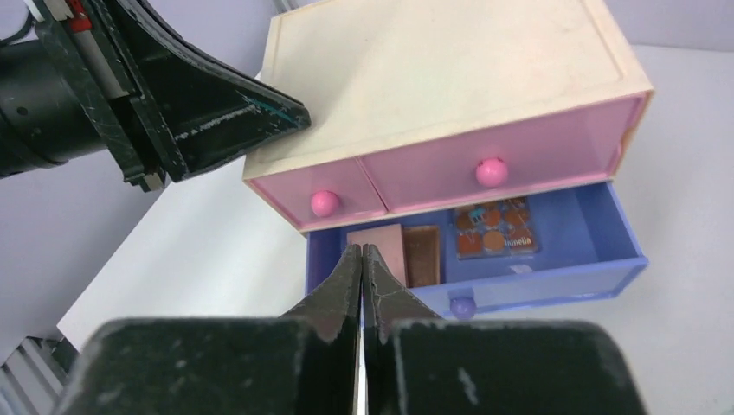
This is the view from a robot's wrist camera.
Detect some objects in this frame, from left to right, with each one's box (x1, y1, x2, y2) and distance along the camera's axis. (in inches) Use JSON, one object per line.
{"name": "pink drawer cabinet", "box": [243, 0, 653, 232], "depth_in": 8.6}
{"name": "brown box", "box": [403, 226, 441, 288], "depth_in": 13.6}

